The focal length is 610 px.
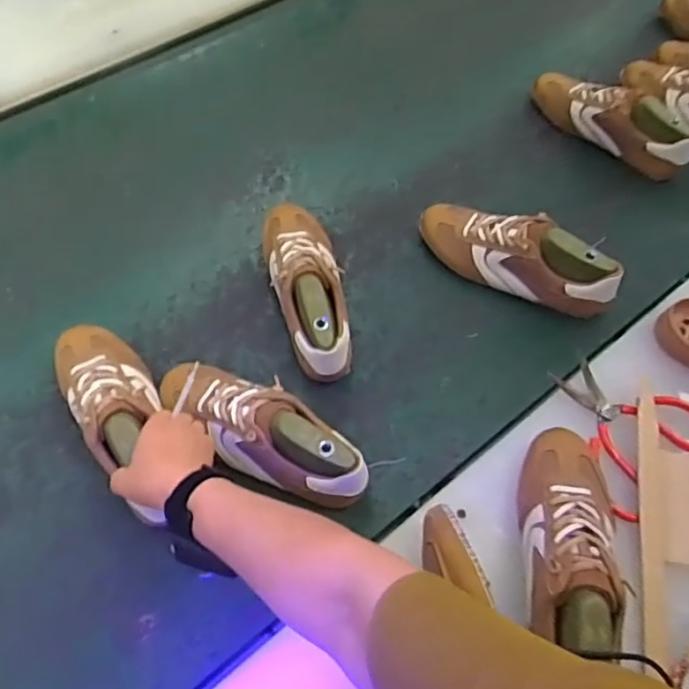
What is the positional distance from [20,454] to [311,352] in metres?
0.348

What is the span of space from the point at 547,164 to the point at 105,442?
74.9 cm

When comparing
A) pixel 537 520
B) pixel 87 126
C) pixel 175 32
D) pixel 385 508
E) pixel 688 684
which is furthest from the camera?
pixel 175 32

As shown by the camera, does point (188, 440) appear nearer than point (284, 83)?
Yes

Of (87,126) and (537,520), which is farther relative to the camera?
(87,126)

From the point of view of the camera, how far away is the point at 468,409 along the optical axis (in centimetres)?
74.9

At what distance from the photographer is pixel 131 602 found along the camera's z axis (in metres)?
0.630

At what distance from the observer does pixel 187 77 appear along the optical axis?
3.420 feet

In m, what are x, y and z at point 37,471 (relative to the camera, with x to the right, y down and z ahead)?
(-0.344, 0.141, 0.691)

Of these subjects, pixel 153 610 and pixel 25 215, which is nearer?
pixel 153 610

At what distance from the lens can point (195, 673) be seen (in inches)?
23.16

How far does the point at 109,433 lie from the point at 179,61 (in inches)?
28.65

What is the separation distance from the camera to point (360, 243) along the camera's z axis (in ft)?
2.841

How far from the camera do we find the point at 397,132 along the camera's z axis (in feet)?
3.369

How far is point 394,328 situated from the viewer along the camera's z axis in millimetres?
800

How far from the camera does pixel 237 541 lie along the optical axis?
0.471 m

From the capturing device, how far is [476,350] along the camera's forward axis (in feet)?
2.625

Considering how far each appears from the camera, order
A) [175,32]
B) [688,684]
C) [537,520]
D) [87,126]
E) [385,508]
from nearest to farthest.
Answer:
[537,520], [385,508], [688,684], [87,126], [175,32]

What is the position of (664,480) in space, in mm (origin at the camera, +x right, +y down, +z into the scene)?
(327, 138, 631)

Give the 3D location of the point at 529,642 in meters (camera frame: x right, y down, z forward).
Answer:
(0.098, 0.157, 0.332)

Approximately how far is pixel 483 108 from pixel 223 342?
60.5 cm

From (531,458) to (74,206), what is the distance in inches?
28.19

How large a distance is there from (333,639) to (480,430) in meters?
0.377
